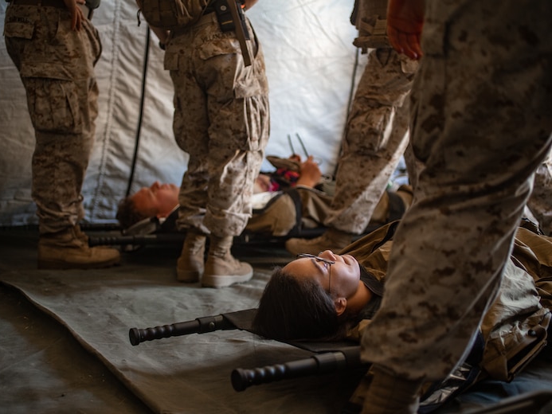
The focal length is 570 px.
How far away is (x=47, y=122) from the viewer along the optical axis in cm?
233

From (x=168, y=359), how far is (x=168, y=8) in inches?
50.6

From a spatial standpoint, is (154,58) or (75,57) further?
(154,58)

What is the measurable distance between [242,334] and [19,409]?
69 centimetres

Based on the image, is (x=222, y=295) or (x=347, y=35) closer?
(x=222, y=295)

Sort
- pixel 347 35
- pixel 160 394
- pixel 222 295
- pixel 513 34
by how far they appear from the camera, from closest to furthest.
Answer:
pixel 513 34 → pixel 160 394 → pixel 222 295 → pixel 347 35

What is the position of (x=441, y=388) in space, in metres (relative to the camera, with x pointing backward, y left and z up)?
(-1.21, -0.35, -0.38)

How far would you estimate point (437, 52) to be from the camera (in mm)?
882

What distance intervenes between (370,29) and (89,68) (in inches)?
46.3

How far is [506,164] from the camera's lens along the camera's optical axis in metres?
0.86

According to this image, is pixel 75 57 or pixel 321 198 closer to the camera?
pixel 75 57

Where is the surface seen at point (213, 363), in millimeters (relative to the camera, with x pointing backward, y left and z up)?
(-1518, 166, -417)

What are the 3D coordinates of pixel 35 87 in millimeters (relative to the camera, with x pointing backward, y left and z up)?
(-2309, 981, 489)

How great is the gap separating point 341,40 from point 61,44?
2052 millimetres

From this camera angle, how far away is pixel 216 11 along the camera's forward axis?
2.14m

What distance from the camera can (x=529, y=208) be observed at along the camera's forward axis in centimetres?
238

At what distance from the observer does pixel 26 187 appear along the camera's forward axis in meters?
3.24

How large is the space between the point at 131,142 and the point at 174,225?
86 centimetres

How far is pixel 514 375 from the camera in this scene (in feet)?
4.41

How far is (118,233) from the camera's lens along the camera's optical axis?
343cm

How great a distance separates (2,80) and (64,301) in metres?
1.52

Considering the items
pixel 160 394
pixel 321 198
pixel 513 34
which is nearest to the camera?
pixel 513 34

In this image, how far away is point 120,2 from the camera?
10.2 feet
